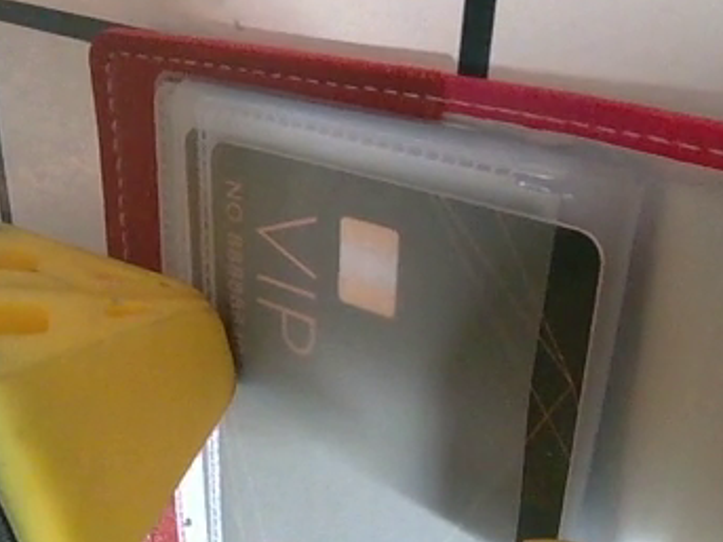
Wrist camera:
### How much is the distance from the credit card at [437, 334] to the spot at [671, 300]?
Roughly 0.03 m.

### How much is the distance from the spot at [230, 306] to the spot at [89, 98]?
Roughly 0.05 m.

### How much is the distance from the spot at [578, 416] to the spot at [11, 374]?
Roughly 0.06 m.

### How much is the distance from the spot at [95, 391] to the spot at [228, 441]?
Roughly 0.04 m.

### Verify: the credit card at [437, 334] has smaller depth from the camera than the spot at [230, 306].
Yes.

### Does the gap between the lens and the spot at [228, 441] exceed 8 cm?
Yes.

